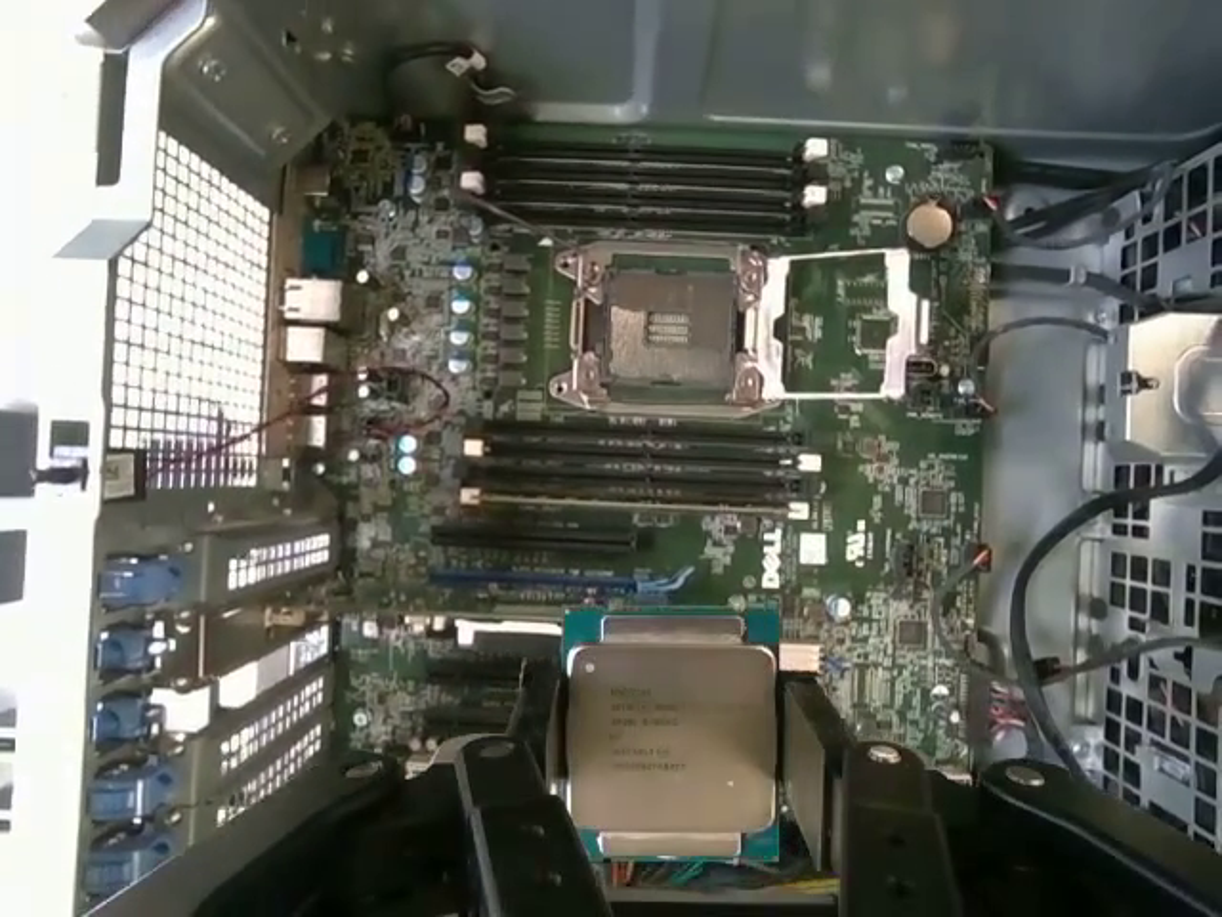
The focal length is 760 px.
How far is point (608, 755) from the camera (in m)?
0.156
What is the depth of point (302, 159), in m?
0.313
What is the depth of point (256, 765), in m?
0.267
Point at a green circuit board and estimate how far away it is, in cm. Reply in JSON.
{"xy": [875, 516], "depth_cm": 33.7}
